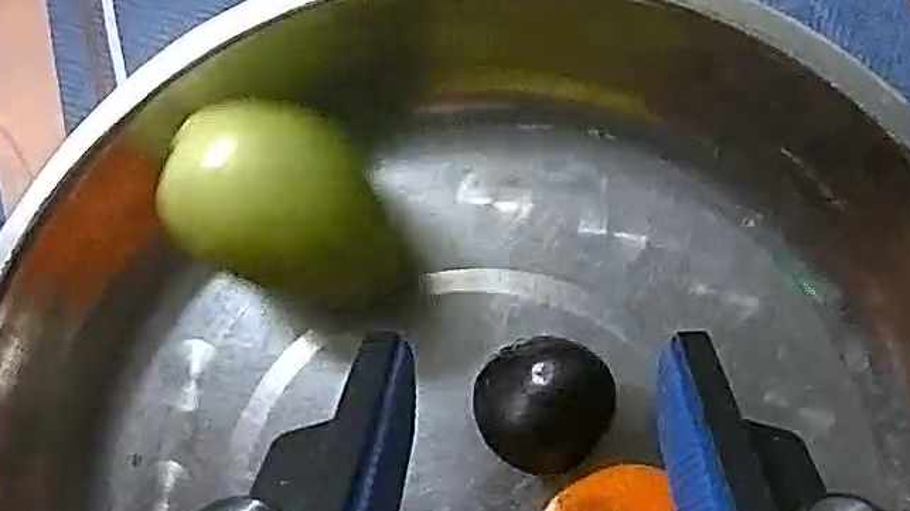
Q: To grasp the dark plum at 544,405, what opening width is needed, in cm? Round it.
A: 3 cm
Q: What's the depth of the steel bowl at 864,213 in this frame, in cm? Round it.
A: 17 cm
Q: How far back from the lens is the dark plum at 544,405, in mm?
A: 153 mm
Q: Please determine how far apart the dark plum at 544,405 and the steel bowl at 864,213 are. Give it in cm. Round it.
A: 7 cm
